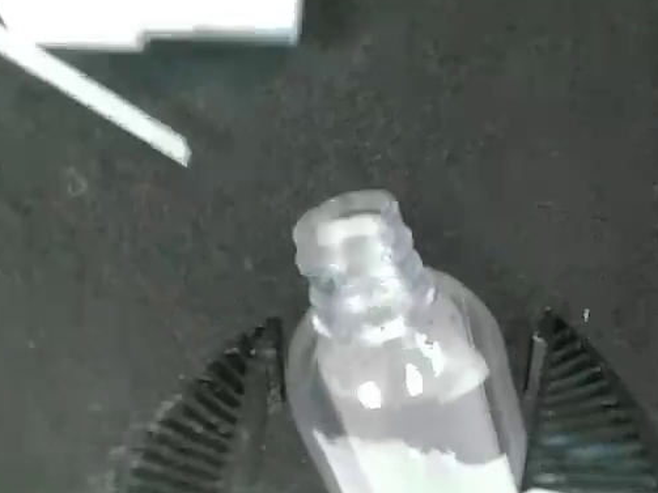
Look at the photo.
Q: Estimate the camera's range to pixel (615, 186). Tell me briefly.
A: About 11.6 cm from the camera.
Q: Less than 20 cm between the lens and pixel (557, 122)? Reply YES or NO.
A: YES.
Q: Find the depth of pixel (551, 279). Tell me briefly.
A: 12.4 cm, roughly.
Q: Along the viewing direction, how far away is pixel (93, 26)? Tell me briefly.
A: Roughly 8.6 cm from the viewpoint.
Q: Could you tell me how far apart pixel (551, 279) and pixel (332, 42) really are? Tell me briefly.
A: That's roughly 6.6 cm.
